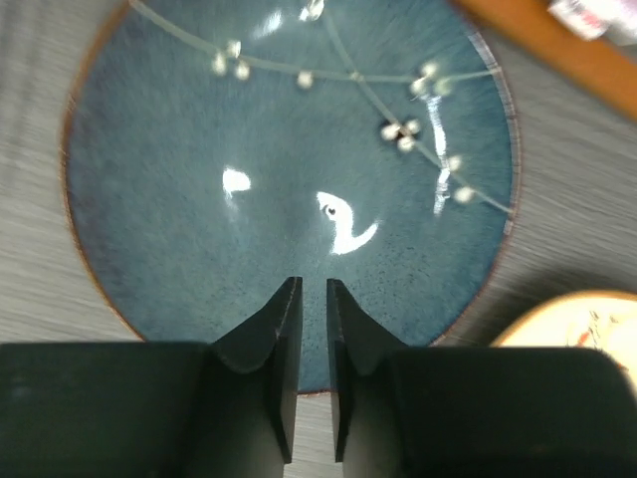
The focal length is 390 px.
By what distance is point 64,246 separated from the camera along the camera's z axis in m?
0.197

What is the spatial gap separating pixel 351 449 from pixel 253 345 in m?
0.028

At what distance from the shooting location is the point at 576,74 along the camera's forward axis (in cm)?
20.2

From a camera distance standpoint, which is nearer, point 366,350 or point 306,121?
point 366,350

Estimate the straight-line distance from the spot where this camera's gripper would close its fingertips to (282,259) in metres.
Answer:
0.060

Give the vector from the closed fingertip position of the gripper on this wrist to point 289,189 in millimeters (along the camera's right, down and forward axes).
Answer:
(-13, -43, 48)

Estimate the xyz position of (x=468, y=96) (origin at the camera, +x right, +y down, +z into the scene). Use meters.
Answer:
(0.072, -0.069, 0.187)

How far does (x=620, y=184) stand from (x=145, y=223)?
267 mm

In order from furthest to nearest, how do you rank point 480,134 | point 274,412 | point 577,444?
1. point 480,134
2. point 274,412
3. point 577,444

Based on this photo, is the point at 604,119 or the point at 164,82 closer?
the point at 164,82

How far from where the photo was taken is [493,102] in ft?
0.605

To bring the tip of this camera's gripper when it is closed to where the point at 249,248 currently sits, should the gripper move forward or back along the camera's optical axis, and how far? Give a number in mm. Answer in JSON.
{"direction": "forward", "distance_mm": 52}

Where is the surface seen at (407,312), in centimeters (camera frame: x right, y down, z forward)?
(4.7, 4.0, 21.0)

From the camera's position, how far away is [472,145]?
0.192 meters

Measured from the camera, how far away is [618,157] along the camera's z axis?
225 mm

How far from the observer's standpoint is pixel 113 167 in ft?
0.582

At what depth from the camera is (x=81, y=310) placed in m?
0.205

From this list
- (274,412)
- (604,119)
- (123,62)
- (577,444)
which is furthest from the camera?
(604,119)

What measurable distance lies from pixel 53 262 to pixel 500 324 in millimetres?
254

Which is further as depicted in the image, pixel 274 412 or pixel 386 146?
pixel 386 146

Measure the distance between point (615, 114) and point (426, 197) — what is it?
12.5 cm

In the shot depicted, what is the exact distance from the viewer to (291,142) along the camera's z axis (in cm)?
19.3

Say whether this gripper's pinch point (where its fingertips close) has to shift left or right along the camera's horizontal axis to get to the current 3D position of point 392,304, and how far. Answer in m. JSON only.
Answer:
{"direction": "right", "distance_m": 0.042}

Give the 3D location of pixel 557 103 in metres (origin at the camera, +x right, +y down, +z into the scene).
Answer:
(0.131, -0.074, 0.212)

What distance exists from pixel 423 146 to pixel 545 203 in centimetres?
8.6

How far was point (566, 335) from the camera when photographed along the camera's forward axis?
23.2 centimetres

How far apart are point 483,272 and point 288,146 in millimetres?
118
